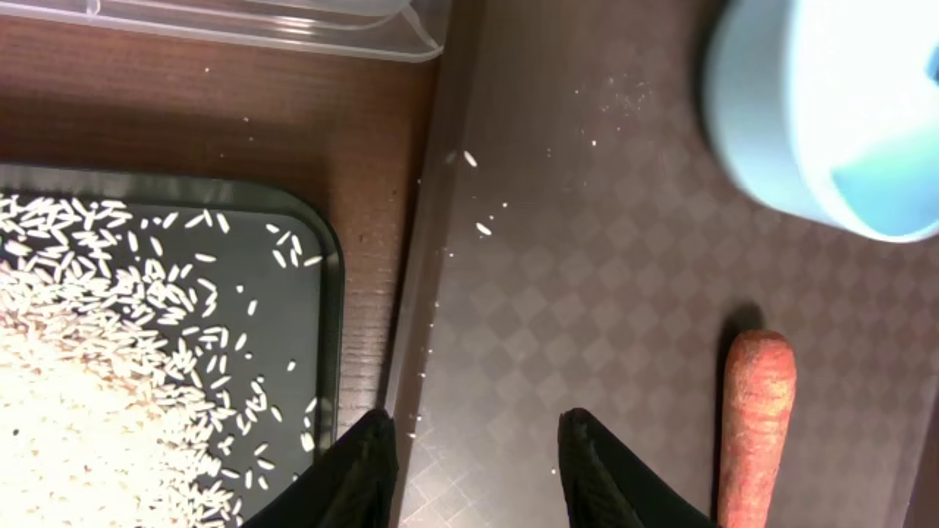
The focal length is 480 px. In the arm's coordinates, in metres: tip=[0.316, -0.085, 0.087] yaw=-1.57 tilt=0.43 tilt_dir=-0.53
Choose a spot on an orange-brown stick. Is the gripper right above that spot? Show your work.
Orange-brown stick: at (760, 361)
Going straight down, the gripper lands at: (415, 330)
Gap right in the picture ≈ 0.146 m
Gap up in the picture ≈ -0.016 m
Picture right, in the arm's axes = (cos(yaw), sin(yaw)) = (cos(-1.57), sin(-1.57)) = (0.001, -1.000)
Picture up, in the arm's axes = (-sin(yaw), cos(yaw)) = (1.000, 0.001)
Move = gap right × picture right + gap up × picture up = 0.146 × (0.001, -1.000) + (-0.016) × (1.000, 0.001) = (-0.016, -0.146) m
Goal = tip + move = (0.316, -0.085) + (-0.016, -0.146) = (0.300, -0.231) m
Length of the move = √((-0.016)² + (-0.146)²) = 0.147 m
Lined up (within 0.02 m)? 0.147 ≥ 0.02, so no
